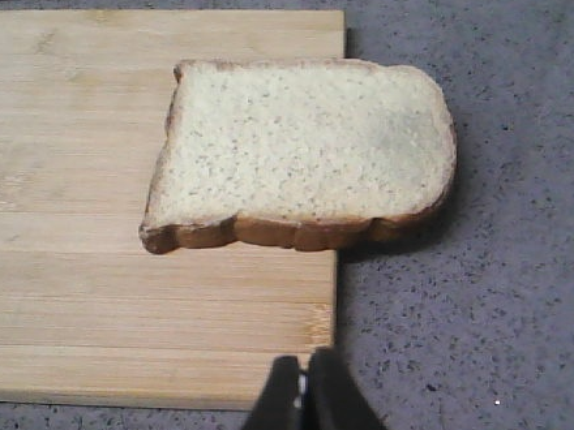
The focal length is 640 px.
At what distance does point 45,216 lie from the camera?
30.7 cm

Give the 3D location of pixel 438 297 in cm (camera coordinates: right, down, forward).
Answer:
(6.7, 3.7, 28.2)

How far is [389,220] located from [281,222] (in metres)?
0.046

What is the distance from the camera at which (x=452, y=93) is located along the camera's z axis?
1.177 ft

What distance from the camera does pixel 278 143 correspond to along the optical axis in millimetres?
301

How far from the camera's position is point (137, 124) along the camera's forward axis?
1.114 ft

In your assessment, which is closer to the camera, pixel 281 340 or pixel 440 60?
pixel 281 340

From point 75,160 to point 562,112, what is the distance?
0.840ft

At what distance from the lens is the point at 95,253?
0.959ft

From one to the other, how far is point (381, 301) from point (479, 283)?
0.045 m

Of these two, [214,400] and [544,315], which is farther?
[544,315]

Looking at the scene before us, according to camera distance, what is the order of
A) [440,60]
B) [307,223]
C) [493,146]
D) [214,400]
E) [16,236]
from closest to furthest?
[214,400], [307,223], [16,236], [493,146], [440,60]

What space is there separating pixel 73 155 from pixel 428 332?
195 millimetres

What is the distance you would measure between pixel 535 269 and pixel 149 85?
0.725ft

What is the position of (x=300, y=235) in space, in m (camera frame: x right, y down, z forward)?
(0.006, 0.009, 0.276)

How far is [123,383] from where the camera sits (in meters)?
0.254

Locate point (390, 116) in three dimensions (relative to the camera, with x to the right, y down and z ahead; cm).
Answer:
(4.9, -4.7, 30.6)

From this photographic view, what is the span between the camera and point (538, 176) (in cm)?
31.9

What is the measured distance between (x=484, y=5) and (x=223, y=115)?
195mm

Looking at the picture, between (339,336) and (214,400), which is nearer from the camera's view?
(214,400)

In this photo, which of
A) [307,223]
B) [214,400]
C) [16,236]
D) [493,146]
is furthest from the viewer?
[493,146]

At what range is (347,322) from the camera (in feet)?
0.915

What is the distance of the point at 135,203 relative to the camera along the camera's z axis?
12.14 inches
